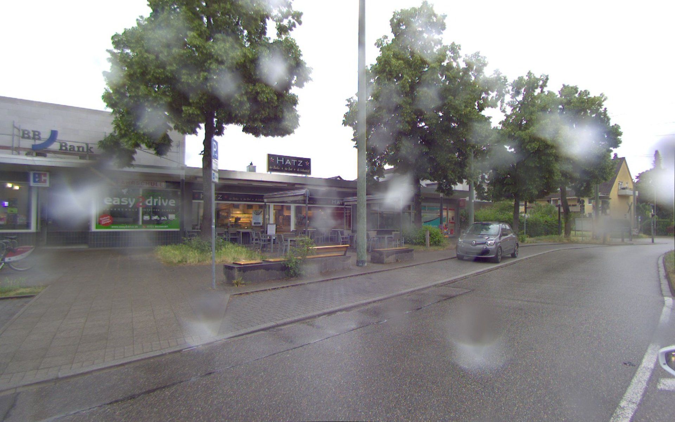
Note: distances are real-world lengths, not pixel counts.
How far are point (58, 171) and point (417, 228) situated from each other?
17.8m

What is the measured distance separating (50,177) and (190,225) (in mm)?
6288

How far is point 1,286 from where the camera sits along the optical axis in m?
7.30

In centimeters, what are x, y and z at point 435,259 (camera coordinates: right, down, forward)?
(367, 169, 1337)

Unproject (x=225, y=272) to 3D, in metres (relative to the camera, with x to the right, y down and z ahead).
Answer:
(-2.72, 1.34, 8.24)

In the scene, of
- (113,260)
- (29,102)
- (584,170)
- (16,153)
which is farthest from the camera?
(584,170)

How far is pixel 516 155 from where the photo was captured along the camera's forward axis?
928 inches

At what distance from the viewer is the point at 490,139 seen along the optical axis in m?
23.1

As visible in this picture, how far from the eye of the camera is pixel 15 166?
47.5ft

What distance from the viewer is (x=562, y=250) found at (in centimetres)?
1765

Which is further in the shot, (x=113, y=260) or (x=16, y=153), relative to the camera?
(x=16, y=153)

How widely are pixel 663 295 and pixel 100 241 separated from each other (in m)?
20.5

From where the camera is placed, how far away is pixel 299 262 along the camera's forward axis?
9369mm

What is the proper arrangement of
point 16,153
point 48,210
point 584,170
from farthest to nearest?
point 584,170 > point 48,210 > point 16,153

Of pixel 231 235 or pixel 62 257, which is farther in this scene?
pixel 231 235

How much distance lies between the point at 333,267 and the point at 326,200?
519 inches

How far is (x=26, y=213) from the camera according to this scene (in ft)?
50.4

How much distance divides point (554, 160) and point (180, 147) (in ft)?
76.4

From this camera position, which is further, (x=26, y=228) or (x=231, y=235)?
(x=231, y=235)

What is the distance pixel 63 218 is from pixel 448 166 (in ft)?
66.6

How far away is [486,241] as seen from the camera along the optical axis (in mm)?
13457

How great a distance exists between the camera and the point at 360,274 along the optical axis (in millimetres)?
9763

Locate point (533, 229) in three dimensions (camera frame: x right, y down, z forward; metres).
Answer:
(19.37, 1.53, 34.67)
